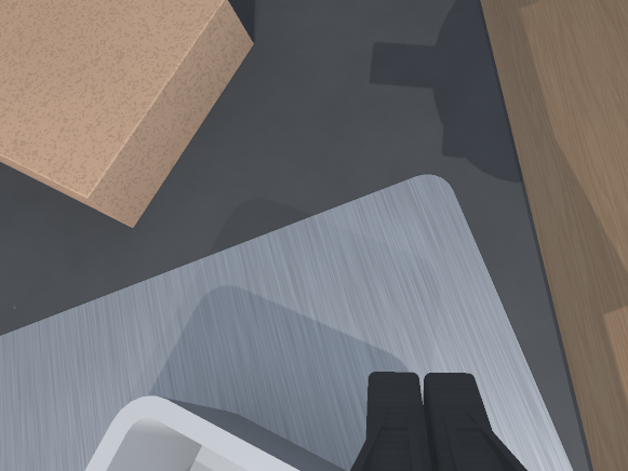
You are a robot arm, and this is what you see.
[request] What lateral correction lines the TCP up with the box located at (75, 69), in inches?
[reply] Left by 6.9 inches.
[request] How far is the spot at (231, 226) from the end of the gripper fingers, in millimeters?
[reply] 217 millimeters.
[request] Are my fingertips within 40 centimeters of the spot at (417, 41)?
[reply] Yes.
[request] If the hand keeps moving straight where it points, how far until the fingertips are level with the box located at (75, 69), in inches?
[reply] 8.8 inches.
